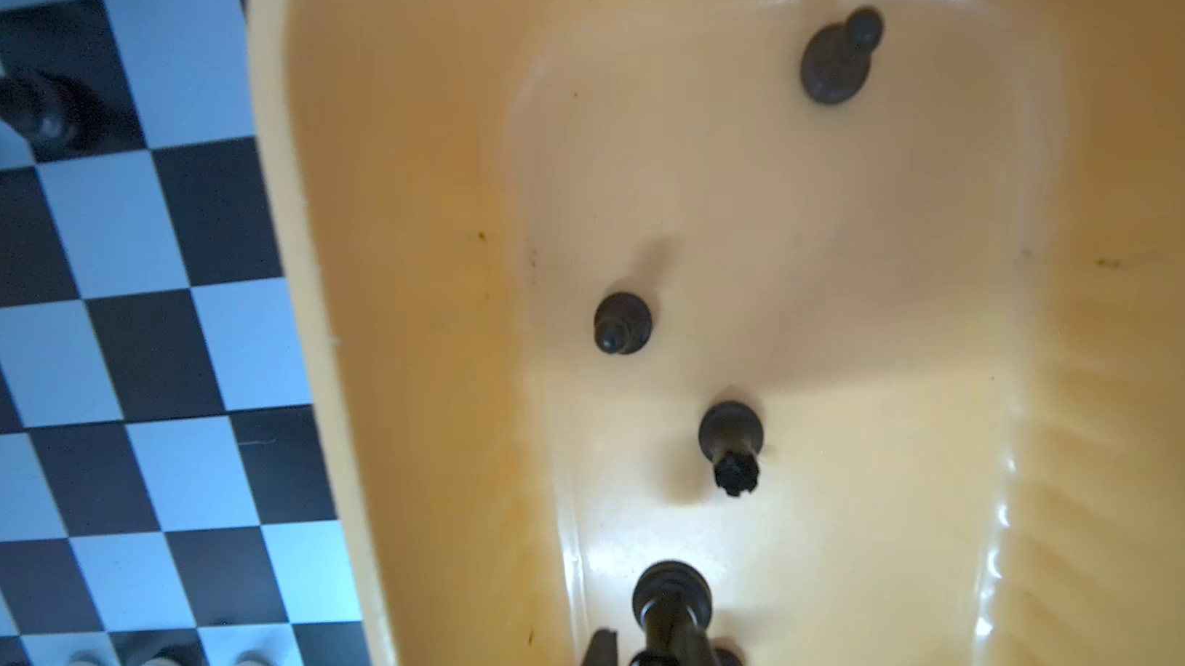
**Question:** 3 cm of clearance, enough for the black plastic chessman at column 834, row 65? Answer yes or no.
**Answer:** yes

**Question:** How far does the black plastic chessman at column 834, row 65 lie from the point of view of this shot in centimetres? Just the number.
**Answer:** 11.0

